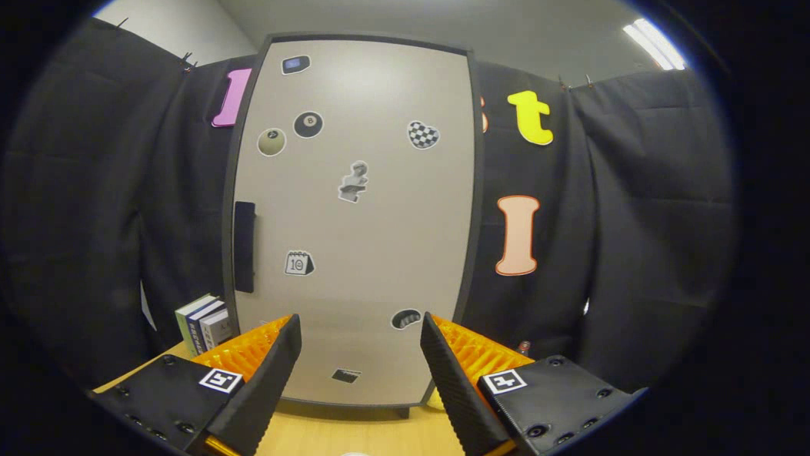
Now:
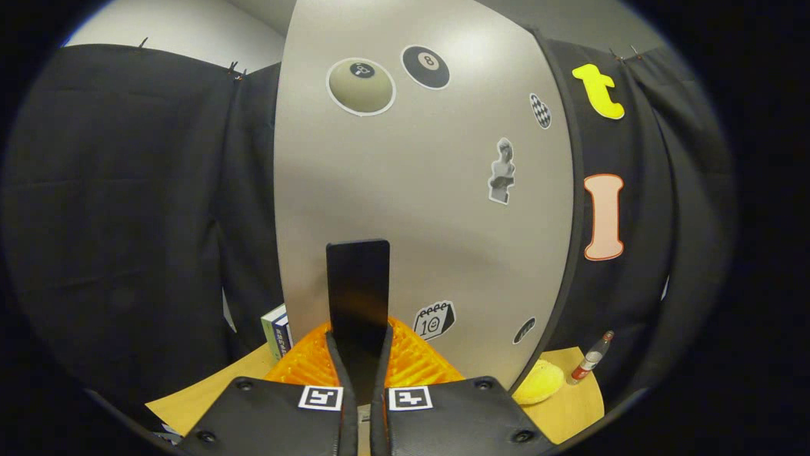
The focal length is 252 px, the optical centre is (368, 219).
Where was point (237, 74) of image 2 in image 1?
[187, 65]
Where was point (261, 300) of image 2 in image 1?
[176, 295]
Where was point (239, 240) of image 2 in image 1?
[158, 232]
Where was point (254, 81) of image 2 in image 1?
[200, 76]
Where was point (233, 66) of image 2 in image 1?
[186, 57]
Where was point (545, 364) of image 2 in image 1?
hidden
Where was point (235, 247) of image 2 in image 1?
[153, 238]
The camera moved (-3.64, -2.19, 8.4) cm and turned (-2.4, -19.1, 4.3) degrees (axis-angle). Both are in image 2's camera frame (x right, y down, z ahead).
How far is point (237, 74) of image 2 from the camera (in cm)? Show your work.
In image 1: (187, 65)
Lens distortion: too large to triangulate
Estimated depth ≈ 101.1 cm
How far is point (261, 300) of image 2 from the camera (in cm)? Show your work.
In image 1: (176, 295)
Lens distortion: too large to triangulate
Estimated depth ≈ 90.6 cm
